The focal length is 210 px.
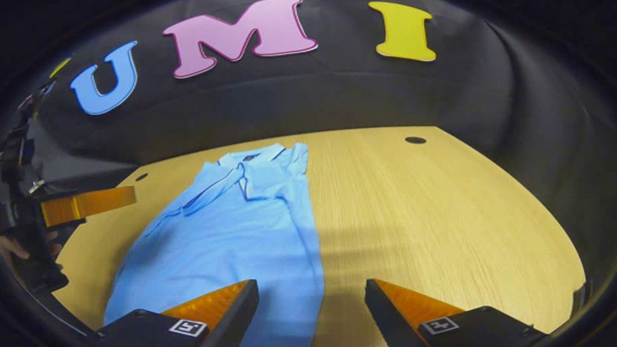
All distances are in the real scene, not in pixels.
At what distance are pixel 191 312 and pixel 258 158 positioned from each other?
1.502 feet

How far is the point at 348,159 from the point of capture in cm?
44.6

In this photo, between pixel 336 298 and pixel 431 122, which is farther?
pixel 431 122

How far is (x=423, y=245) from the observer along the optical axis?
0.206 metres

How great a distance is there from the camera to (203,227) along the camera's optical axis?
0.305 meters

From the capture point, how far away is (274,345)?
122 mm

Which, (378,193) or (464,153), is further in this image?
(464,153)

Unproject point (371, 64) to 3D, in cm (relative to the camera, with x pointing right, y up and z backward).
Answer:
(16.8, 35.4, -45.5)

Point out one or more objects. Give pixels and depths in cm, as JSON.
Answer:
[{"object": "shirt", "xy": [233, 247], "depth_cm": 25.7}]

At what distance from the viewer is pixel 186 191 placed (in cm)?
41.7

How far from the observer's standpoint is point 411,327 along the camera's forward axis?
0.056 m

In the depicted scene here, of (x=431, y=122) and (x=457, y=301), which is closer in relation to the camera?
(x=457, y=301)

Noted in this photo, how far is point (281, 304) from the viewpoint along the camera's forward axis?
0.169m

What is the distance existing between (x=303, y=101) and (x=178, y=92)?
0.388m

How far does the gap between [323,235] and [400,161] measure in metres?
0.264

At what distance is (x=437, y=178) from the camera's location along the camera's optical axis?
33.2 centimetres

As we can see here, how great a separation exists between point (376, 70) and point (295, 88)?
235 mm

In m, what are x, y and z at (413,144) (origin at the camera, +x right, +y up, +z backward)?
(0.273, 0.099, -0.482)
